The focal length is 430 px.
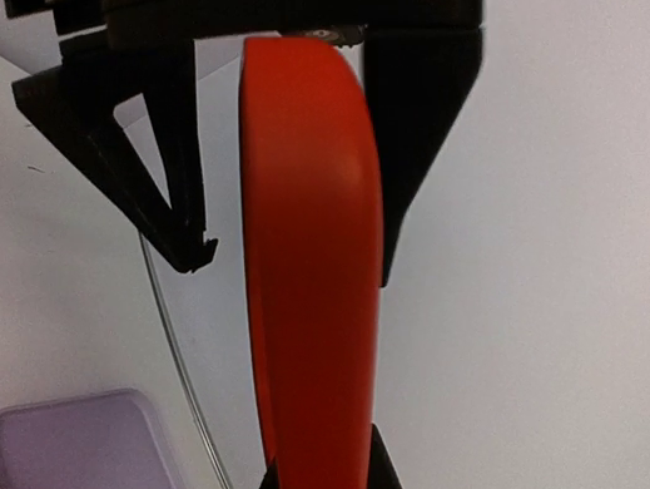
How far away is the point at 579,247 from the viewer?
18.17 inches

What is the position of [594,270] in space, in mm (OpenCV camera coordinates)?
(327, 34, 453)

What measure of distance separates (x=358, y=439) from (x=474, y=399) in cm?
47.9

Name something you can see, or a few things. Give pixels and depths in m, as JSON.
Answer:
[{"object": "orange lid", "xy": [311, 302], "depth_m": 0.049}]

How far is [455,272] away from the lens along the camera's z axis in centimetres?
50.0

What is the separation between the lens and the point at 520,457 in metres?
0.445

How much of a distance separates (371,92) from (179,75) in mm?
78

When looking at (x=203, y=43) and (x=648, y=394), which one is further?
(x=203, y=43)

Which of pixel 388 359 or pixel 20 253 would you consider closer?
pixel 20 253

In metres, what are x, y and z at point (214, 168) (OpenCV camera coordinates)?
(-0.163, -0.111, 0.614)

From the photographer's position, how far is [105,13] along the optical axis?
64 mm

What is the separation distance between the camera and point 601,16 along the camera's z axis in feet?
1.594

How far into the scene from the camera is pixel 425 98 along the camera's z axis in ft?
0.230

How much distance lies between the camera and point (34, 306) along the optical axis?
1.148 ft

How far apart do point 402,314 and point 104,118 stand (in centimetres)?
45.9

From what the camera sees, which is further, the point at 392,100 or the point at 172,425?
the point at 172,425

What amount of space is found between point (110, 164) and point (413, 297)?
45.2 centimetres

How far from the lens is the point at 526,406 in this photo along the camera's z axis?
0.453 meters
